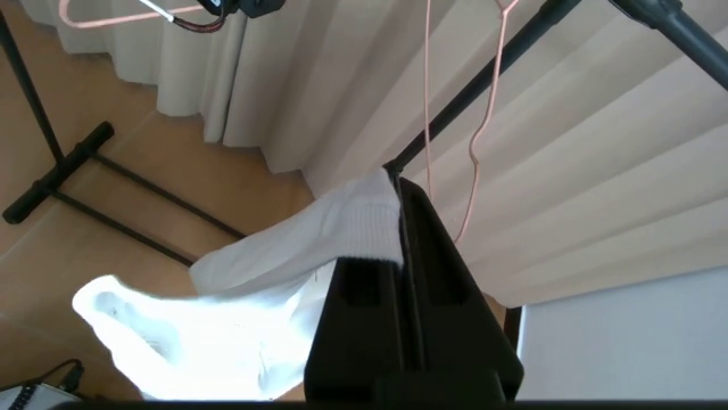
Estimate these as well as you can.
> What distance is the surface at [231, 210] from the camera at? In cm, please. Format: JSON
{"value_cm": 129.7}
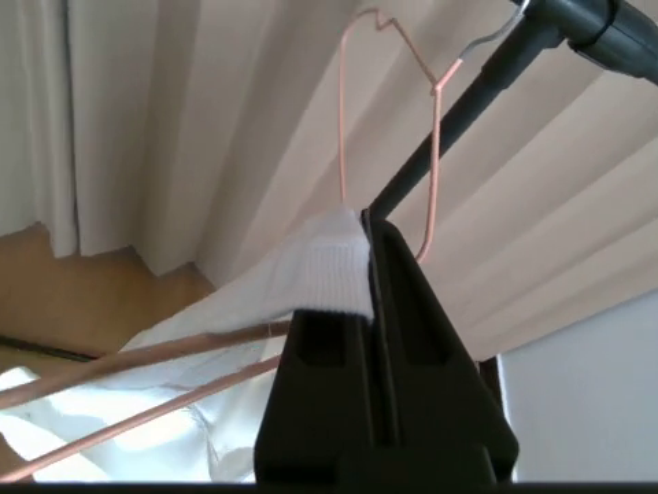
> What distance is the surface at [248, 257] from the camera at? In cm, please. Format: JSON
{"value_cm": 118.7}
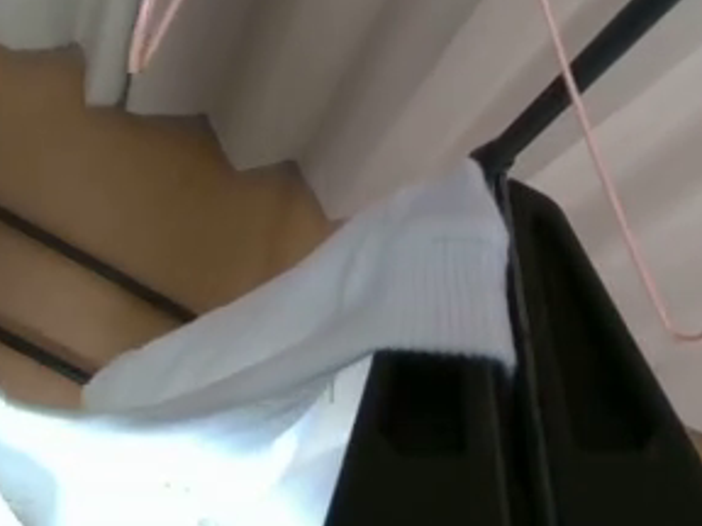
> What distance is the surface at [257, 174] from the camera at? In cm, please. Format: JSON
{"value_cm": 145.4}
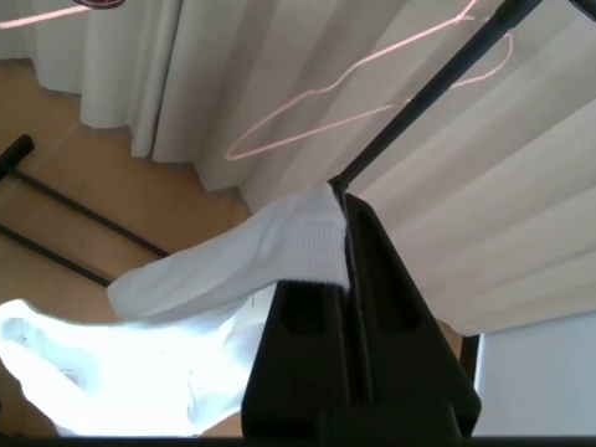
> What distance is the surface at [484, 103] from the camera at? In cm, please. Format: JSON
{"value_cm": 81.1}
